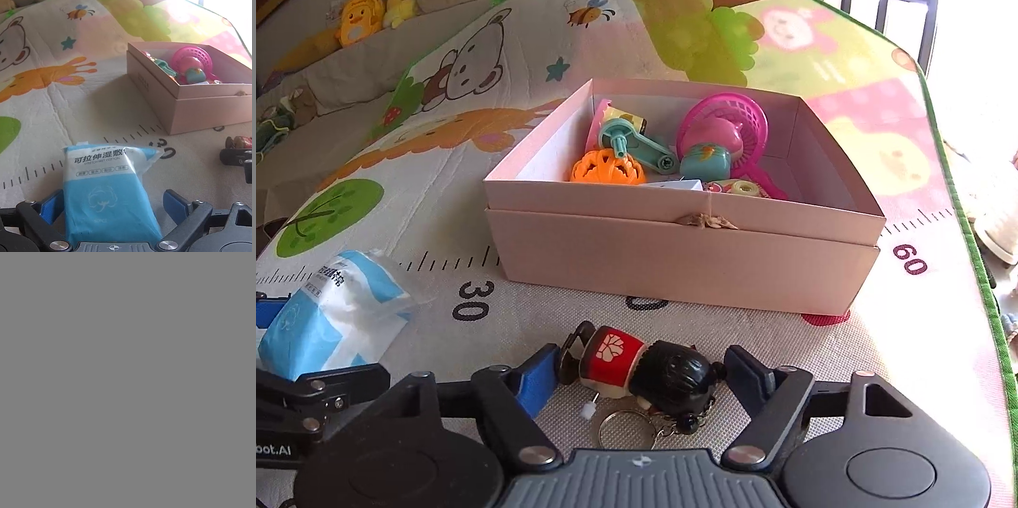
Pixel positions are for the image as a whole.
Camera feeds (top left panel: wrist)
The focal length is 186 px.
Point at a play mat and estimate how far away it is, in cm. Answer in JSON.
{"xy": [39, 121], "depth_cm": 25.4}
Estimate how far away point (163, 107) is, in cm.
22.2
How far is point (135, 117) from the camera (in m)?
0.252
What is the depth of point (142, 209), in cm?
10.5
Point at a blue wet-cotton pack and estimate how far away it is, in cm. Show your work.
Position in the image: (107, 193)
Edge pixels: (63, 194), (147, 195)
Size in pixels = √((147 − 63)² + (195 − 194)²) = 84 px
Actual size ≈ 5.4 cm
Distance from the camera = focal length × actual size / size in pixels = 186 × 5.4 / 84 = 12.0 cm
